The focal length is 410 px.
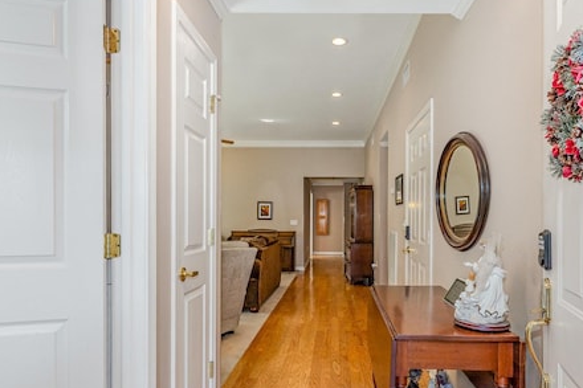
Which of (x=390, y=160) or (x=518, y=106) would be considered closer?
(x=518, y=106)

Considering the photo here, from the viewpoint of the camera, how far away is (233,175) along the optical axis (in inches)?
372

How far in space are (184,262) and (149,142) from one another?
63 centimetres

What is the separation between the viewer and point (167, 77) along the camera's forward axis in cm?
186

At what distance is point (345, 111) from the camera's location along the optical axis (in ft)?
21.7

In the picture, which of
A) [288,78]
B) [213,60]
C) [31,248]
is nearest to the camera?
[31,248]

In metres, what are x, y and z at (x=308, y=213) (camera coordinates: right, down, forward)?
(0.42, 0.48, 9.74)

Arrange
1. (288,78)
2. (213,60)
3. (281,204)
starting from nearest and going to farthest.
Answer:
1. (213,60)
2. (288,78)
3. (281,204)

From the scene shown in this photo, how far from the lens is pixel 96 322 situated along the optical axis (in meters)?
1.54

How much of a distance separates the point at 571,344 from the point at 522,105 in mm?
990

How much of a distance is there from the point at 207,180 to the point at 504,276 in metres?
1.62

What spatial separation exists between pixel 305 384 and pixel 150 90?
2229mm

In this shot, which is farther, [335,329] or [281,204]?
[281,204]

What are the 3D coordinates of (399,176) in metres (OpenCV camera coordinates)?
(1.21, -0.19, 4.52)

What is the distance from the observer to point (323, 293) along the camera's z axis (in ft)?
21.0

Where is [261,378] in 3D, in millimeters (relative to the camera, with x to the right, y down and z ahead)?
(-216, 1376, 3027)

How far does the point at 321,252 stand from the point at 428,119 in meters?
10.9

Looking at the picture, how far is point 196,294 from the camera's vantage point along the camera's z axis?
2.17 metres

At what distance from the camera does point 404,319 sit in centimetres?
171

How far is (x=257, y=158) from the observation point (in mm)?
9393

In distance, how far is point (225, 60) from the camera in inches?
185

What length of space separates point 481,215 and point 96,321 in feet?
5.71

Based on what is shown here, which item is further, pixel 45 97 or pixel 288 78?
pixel 288 78
